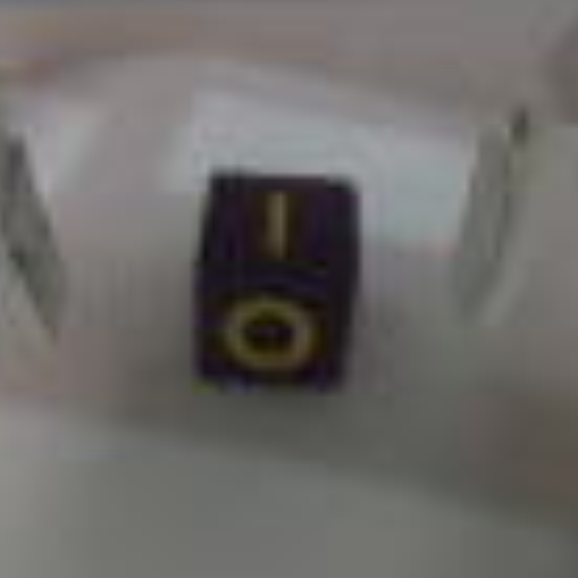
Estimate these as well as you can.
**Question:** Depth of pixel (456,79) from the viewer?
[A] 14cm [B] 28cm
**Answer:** [B] 28cm

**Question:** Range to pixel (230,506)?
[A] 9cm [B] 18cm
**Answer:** [B] 18cm

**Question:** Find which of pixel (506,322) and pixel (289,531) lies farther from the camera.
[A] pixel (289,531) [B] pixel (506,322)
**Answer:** [B] pixel (506,322)

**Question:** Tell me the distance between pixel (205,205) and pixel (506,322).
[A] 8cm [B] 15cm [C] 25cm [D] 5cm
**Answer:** [A] 8cm

